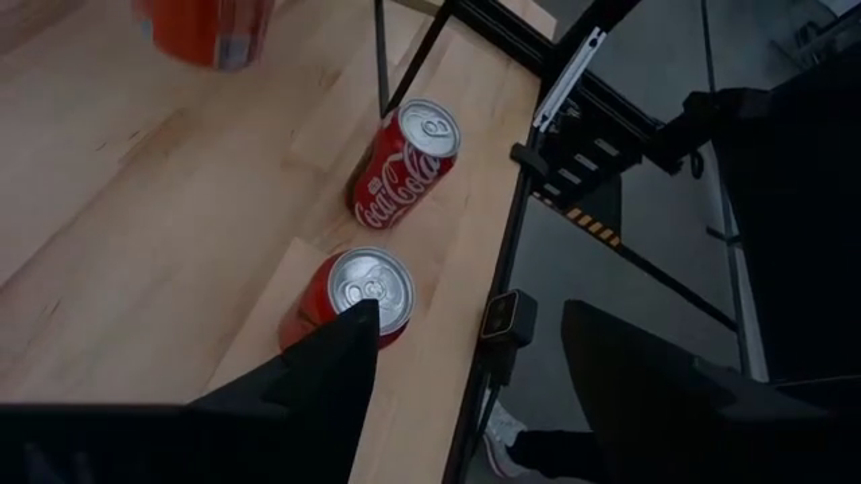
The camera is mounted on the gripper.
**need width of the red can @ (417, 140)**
5.9 centimetres.

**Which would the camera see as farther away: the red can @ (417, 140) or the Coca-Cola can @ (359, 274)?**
The red can.

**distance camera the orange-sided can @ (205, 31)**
21.1 centimetres.

